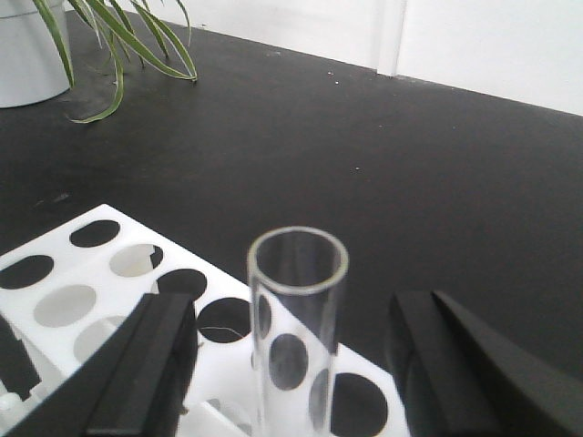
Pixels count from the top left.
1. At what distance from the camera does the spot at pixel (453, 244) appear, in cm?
36.0cm
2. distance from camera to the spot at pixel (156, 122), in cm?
53.8cm
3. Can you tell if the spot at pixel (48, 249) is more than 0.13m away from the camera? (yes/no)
Yes
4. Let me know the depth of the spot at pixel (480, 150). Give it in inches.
19.1in
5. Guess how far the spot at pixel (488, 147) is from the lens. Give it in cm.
49.0cm
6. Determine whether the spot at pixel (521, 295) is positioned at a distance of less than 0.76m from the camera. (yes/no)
Yes
